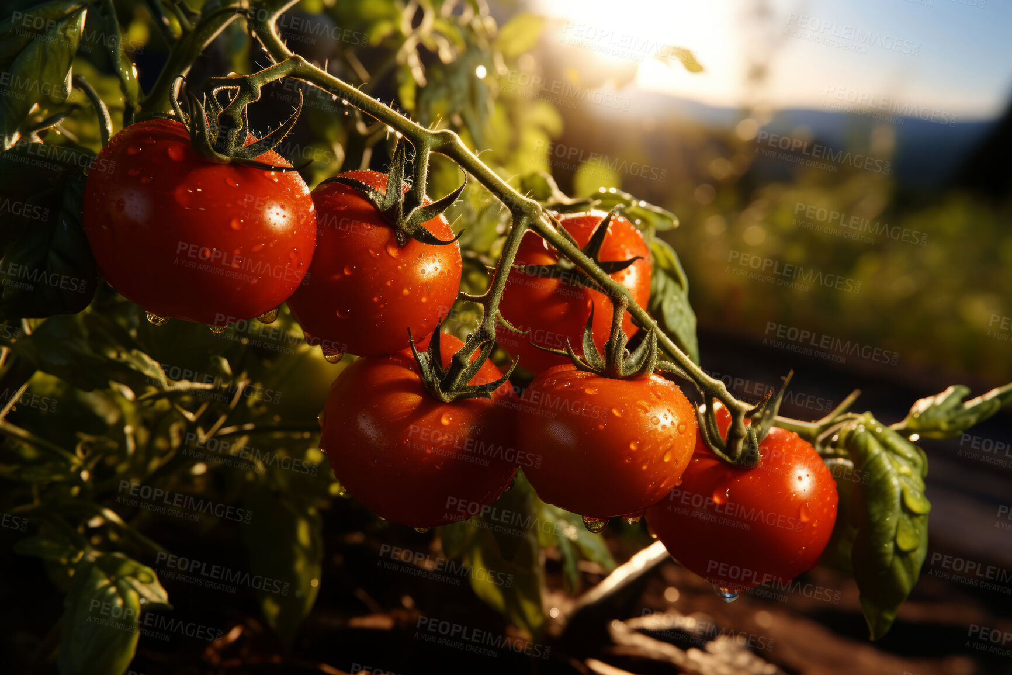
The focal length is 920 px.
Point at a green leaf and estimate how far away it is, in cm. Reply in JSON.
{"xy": [886, 518], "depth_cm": 30.2}
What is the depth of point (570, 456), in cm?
26.8
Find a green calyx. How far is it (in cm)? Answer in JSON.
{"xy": [405, 203], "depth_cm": 26.9}
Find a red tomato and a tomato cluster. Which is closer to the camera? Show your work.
Red tomato: at (196, 227), depth: about 23.8 cm
Tomato cluster: at (392, 388), depth: about 27.6 cm
Depths: 23.8 < 27.6
Answer: red tomato
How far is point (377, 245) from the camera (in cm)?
26.6
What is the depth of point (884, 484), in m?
0.31
